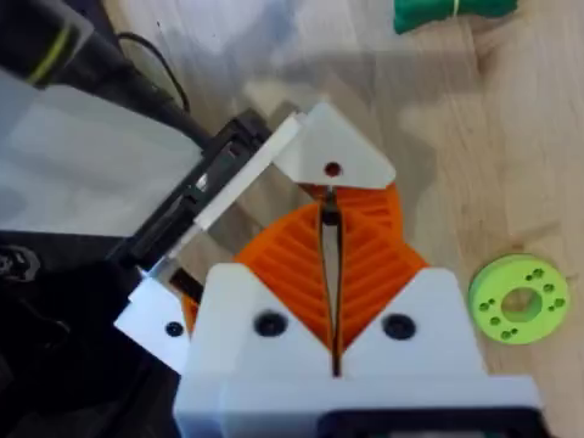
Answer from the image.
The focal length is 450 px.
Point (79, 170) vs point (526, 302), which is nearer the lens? point (79, 170)
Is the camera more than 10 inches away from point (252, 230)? yes
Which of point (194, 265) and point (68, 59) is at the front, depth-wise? point (68, 59)
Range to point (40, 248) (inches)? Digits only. 53.7
